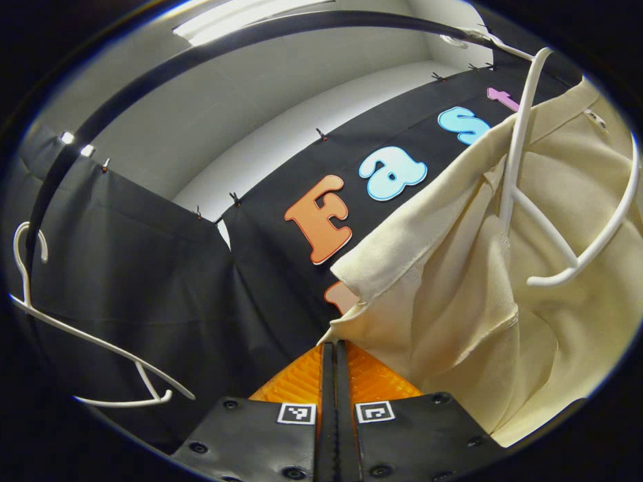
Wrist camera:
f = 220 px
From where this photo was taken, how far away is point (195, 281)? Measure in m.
It's 0.670 meters away.
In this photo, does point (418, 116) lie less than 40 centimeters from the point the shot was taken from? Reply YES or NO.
NO
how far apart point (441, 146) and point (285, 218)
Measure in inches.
The distance is about 26.5 inches.
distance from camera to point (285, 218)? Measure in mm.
Maybe 874 millimeters.
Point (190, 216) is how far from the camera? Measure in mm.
The camera is 849 millimeters from point (190, 216).
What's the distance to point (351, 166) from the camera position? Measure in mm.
Its depth is about 802 millimeters.
